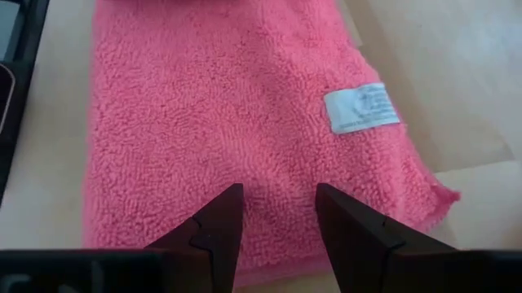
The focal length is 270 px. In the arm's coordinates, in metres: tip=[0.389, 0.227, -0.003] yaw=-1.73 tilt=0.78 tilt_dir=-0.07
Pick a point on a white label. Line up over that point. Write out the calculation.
White label: at (360, 107)
Spot straight below the gripper: (285, 192)
Error right in the image ≈ 0.033 m
Error up in the image ≈ 0.035 m
Image right, in the arm's axes = (cos(yaw), sin(yaw)) = (cos(-1.73), sin(-1.73)) = (-0.159, -0.987)
Image up, in the arm's axes = (-sin(yaw), cos(yaw)) = (0.987, -0.159)
Move = error right × image right + error up × image up = 0.033 × (-0.159, -0.987) + 0.035 × (0.987, -0.159) = (0.029, -0.038) m
Goal = tip + move = (0.389, 0.227) + (0.029, -0.038) = (0.418, 0.189) m
Distance to move = √(0.029² + (-0.038)²) = 0.048 m
Lined up to begin with (within 0.02 m)? 0.048 ≥ 0.02, so no
